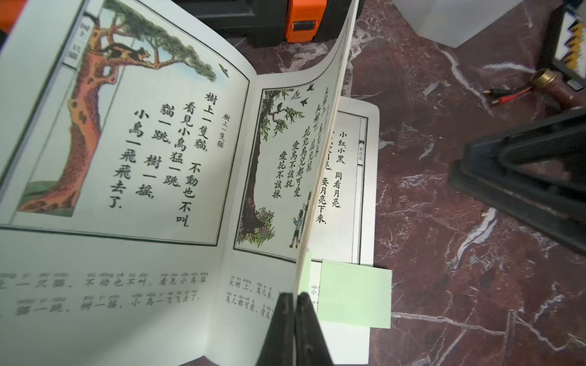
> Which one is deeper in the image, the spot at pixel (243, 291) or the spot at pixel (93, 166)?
the spot at pixel (243, 291)
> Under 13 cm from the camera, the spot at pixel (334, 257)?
no
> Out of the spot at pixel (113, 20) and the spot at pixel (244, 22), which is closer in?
the spot at pixel (113, 20)
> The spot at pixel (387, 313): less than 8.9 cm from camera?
no
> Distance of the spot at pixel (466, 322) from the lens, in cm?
23.2 cm
